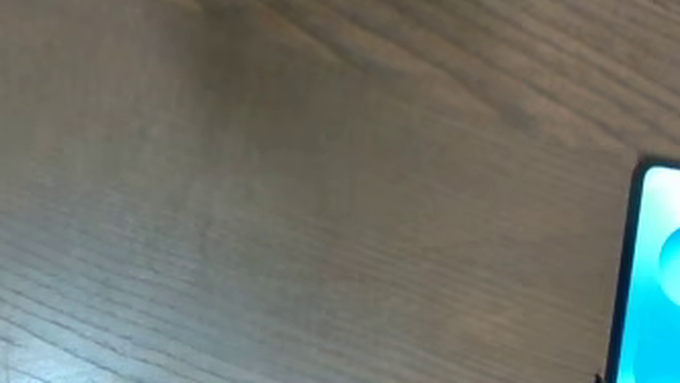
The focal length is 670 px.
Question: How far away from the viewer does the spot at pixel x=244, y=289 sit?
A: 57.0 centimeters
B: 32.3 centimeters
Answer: B

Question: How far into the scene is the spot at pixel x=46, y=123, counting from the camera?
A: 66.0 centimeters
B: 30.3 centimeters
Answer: B

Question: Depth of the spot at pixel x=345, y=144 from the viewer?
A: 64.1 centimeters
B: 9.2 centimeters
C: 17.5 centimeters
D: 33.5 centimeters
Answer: D

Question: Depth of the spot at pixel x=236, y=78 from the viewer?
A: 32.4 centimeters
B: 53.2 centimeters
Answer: A

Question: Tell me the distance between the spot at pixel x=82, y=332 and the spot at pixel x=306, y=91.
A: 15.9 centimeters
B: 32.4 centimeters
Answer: A

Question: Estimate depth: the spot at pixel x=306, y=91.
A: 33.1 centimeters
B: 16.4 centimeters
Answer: A

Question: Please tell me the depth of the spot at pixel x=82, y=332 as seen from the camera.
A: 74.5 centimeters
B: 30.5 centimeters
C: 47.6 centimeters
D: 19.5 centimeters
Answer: B

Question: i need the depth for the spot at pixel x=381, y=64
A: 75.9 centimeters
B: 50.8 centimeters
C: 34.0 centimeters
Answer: C

